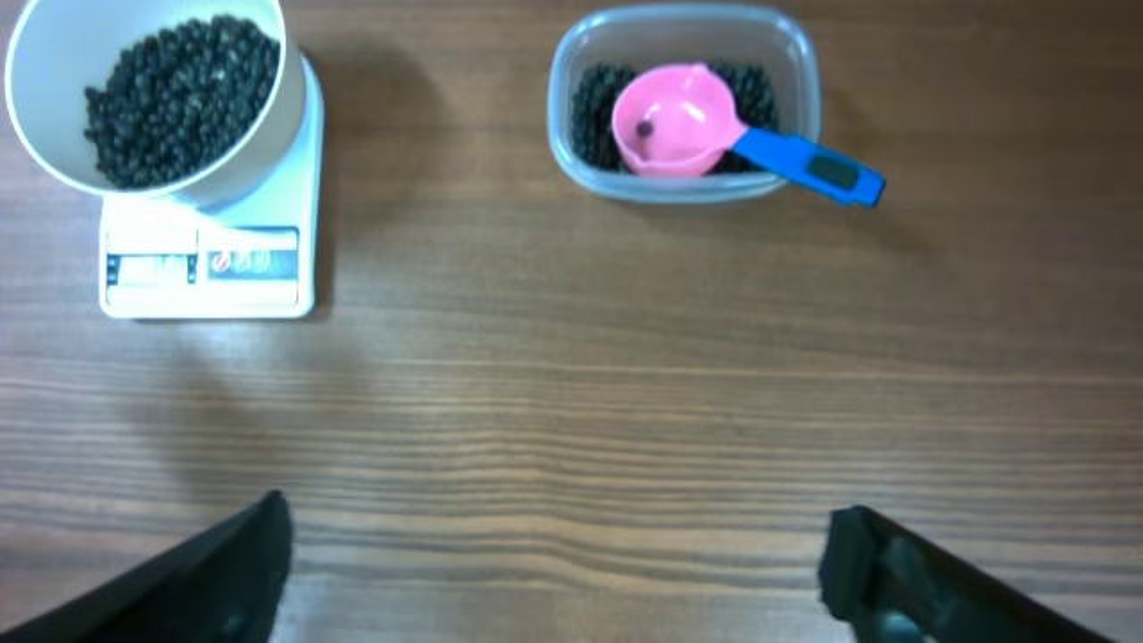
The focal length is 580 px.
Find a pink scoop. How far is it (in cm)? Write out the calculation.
Position in the image: (675, 104)
Opposite edges: (620, 148), (730, 97)
Size in pixels = √((730 − 620)² + (148 − 97)²) = 121 px
True size ≈ 7.4 cm
Depth = focal length × true size ÷ size in pixels = 580 × 7.4 ÷ 121 = 35.5 cm
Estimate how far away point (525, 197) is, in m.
0.418
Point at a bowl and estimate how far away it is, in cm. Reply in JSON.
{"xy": [645, 36], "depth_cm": 36.6}
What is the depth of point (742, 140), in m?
0.335
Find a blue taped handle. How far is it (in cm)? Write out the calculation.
Position in the image: (783, 152)
Opposite edges: (746, 135), (879, 196)
Size in pixels = √((879 − 746)² + (196 − 135)²) = 146 px
True size ≈ 8.0 cm
Depth = focal length × true size ÷ size in pixels = 580 × 8.0 ÷ 146 = 31.8 cm
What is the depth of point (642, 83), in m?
0.367
